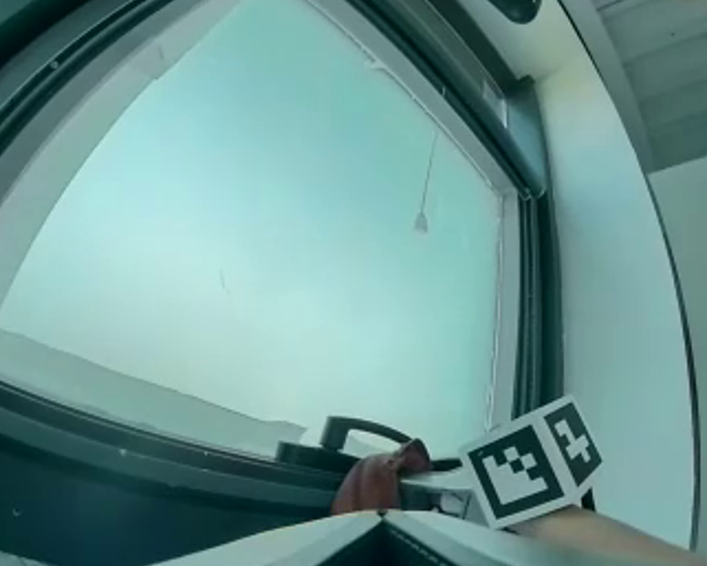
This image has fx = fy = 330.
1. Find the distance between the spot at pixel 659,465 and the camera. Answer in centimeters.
Around 38.6 centimeters.
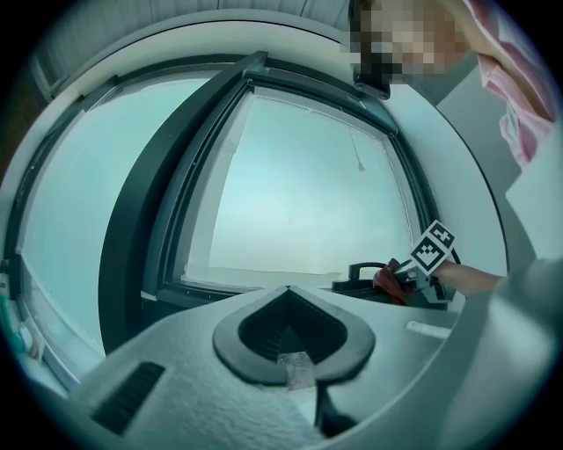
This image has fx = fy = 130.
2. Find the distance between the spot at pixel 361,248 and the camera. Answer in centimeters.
Around 36.0 centimeters.
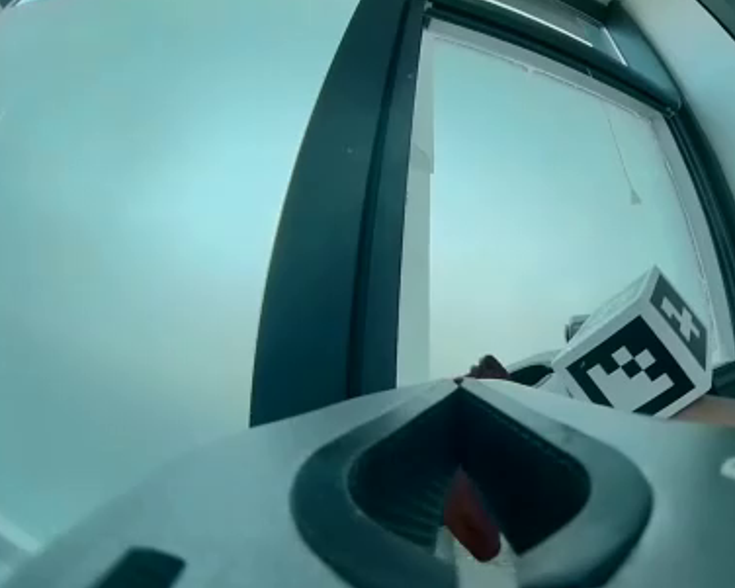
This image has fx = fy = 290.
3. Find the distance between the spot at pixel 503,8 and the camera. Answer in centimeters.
Around 40.8 centimeters.
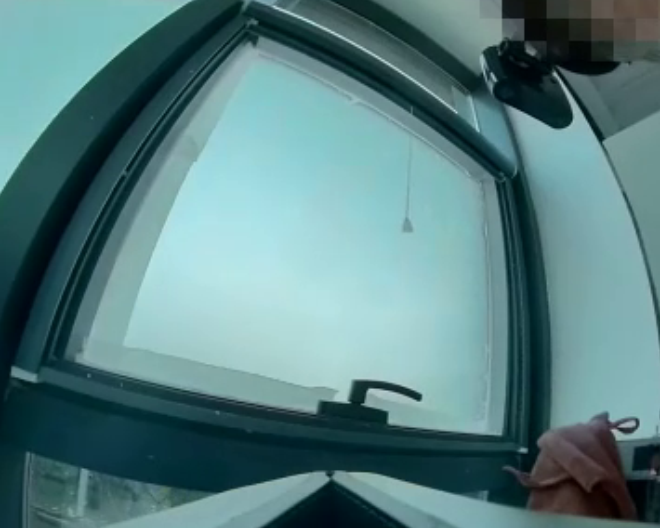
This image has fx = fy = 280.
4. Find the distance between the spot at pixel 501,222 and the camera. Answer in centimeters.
Around 75.2 centimeters.
